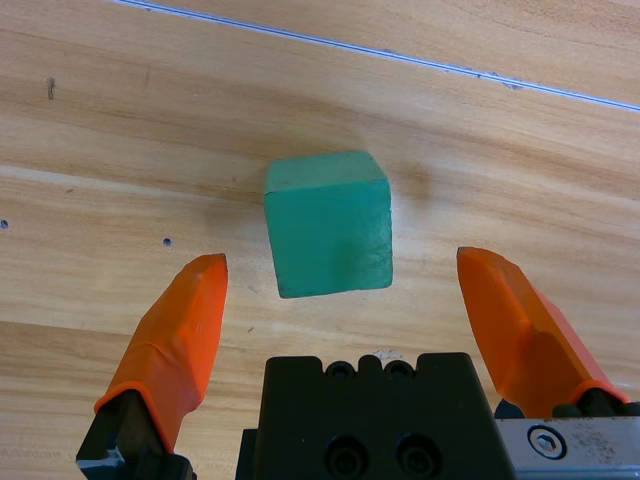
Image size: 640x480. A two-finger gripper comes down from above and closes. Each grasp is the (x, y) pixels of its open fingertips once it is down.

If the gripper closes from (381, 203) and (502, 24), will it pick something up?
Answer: No

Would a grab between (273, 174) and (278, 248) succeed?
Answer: No

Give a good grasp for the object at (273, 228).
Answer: [[246, 218], [404, 203]]

